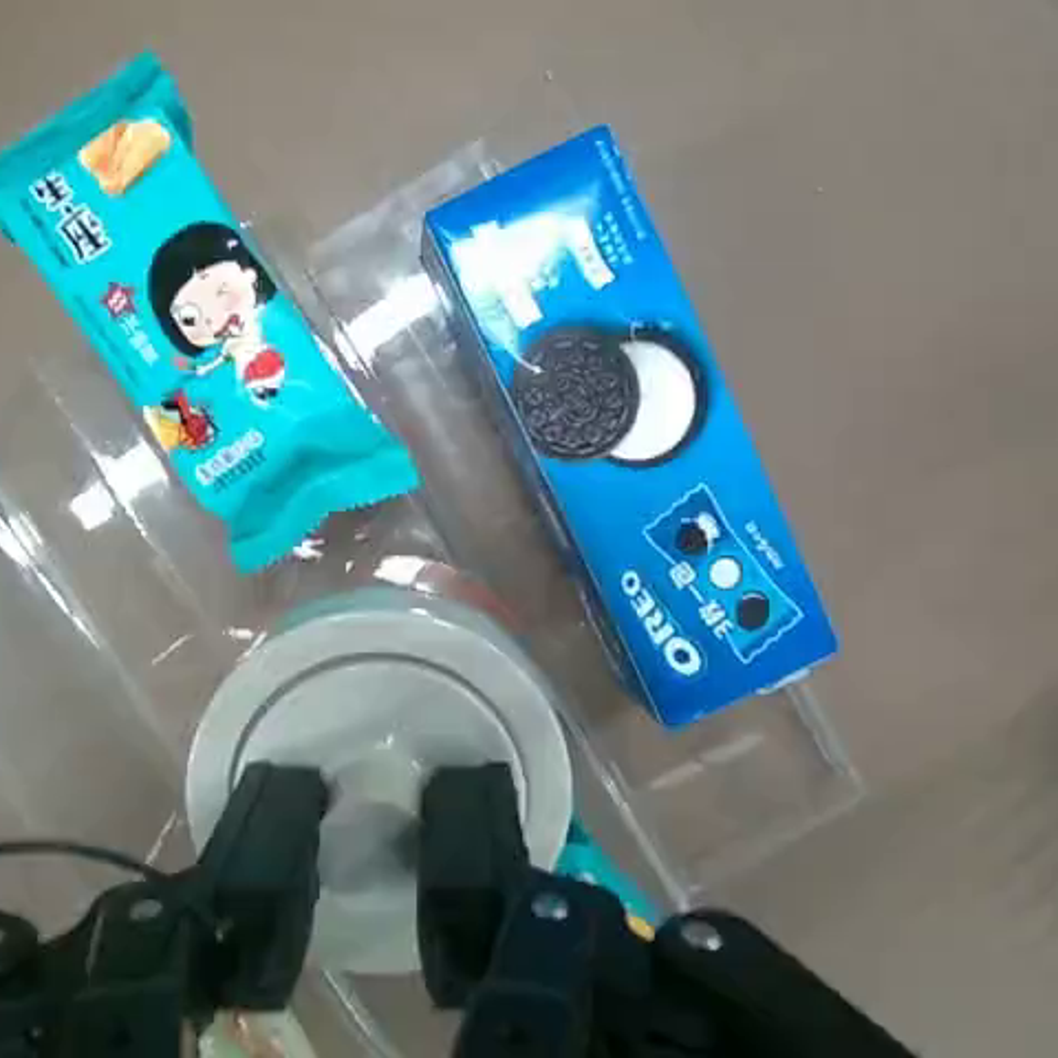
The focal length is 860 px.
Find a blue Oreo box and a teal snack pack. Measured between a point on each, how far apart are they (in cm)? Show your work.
Blue Oreo box: pixel (549, 265), depth ≈ 24.9 cm
Teal snack pack: pixel (104, 197), depth ≈ 20.4 cm
Offset across the image ≈ 11.3 cm
Depth offset = 24.9 − 20.4 = 4.5 cm
Distance = √(offset across the image² + depth offset²) = √(11.3² + 4.5²) = 12.2 cm
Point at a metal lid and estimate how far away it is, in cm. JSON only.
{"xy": [384, 684], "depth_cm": 15.6}
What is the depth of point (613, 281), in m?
0.250
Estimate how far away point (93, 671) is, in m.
0.341
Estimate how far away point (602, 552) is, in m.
0.259
